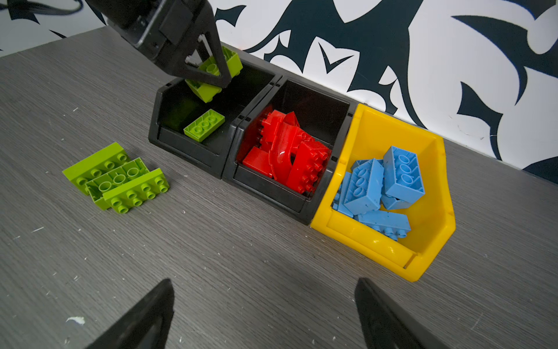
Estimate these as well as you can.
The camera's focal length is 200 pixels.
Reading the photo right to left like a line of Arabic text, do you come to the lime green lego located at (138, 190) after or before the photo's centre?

After

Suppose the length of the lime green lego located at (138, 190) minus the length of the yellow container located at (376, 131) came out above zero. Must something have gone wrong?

Yes

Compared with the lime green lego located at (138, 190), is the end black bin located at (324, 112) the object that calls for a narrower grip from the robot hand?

No

